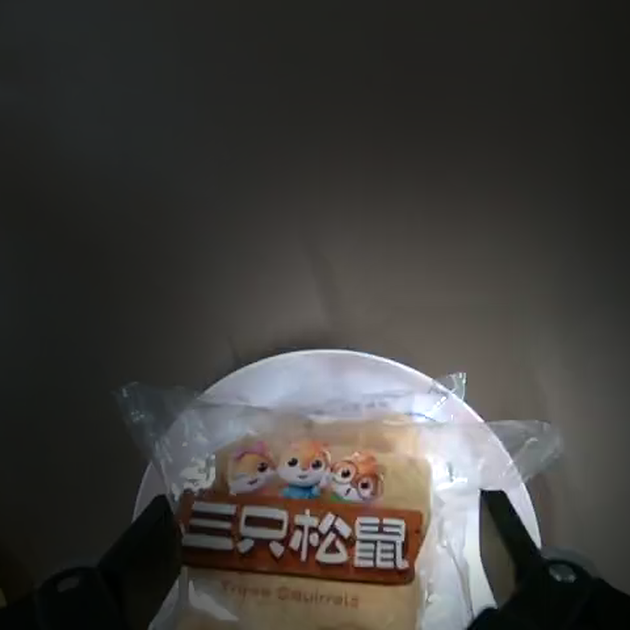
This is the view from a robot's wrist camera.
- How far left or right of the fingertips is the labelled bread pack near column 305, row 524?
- 0.7 centimeters to the left
